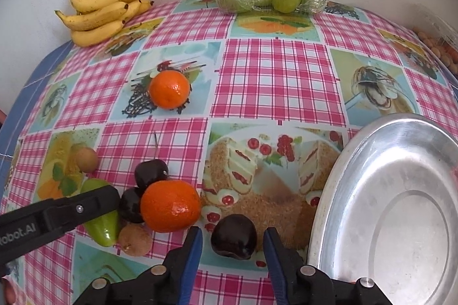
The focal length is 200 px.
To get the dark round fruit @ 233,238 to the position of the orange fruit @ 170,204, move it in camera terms 1.5 in to the left, 0.8 in up and 0.0 in back.
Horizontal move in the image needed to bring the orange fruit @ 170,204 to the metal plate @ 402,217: right.
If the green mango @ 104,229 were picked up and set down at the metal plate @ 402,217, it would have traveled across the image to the right.
